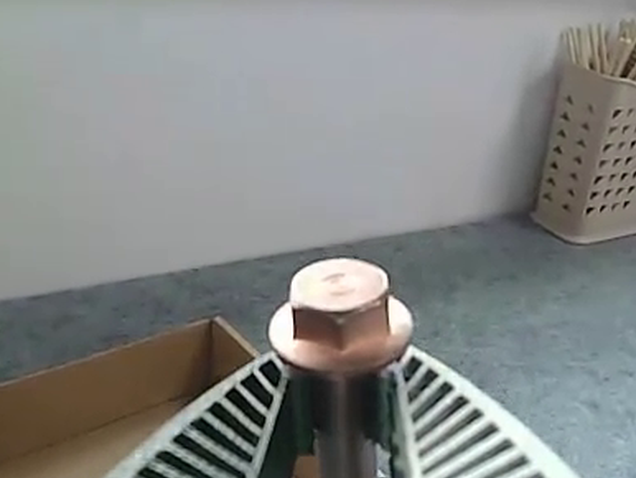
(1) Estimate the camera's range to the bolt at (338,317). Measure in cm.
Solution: Close to 11.3 cm.
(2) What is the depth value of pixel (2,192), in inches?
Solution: Its depth is about 18.9 in.
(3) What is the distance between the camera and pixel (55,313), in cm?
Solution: Roughly 50.5 cm.
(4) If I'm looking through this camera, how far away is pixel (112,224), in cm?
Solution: I'd say 52.5 cm.
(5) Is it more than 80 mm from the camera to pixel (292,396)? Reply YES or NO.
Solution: YES.
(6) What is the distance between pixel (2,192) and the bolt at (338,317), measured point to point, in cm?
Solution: It's about 42.1 cm.
